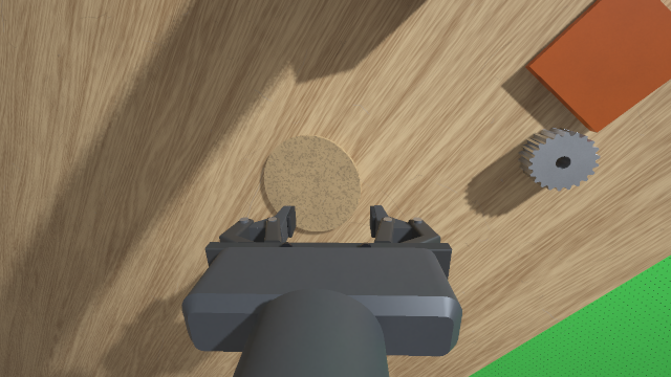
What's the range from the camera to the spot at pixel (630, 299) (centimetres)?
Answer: Approximately 97.7 centimetres
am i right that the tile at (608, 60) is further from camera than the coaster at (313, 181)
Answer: No
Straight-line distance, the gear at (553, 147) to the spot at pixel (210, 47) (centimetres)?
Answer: Approximately 25.6 centimetres
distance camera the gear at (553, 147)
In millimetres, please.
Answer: Approximately 176 millimetres
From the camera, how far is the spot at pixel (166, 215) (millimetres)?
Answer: Approximately 305 millimetres
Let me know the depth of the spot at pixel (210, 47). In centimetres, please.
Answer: Approximately 23.1 centimetres
